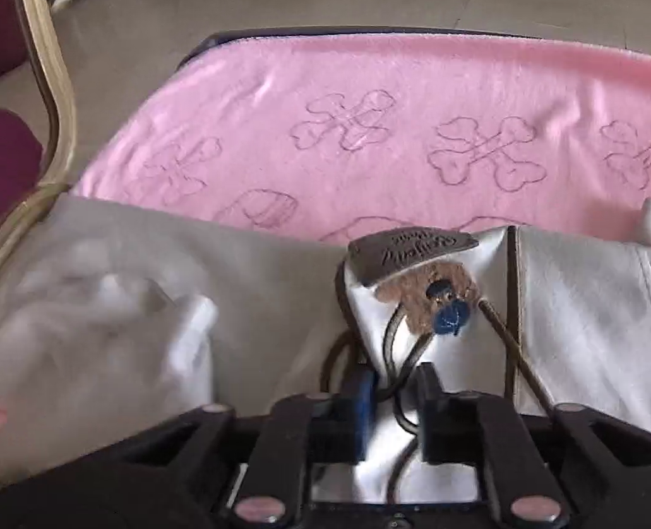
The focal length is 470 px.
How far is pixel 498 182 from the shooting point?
232mm

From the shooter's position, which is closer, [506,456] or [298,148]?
[506,456]

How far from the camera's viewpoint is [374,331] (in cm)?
12.8

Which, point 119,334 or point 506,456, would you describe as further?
point 119,334

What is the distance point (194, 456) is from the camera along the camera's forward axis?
0.072 m

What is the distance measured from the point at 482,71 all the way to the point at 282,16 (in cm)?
130.6

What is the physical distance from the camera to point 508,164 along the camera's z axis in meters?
0.239

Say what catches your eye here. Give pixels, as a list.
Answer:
- small bear charm (428, 282)

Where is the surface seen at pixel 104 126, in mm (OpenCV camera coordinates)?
(-667, -398, 1247)

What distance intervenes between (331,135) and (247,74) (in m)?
0.129

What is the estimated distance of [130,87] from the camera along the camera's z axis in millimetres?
1364

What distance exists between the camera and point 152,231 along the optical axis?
0.250 meters

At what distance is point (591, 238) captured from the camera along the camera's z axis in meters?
0.196

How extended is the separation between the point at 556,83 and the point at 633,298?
6.79 inches

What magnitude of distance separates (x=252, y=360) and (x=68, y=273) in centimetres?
14.4

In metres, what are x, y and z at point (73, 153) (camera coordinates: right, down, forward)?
(-0.236, -0.100, 0.382)

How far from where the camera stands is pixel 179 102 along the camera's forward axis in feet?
1.205

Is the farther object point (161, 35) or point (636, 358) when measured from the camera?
point (161, 35)
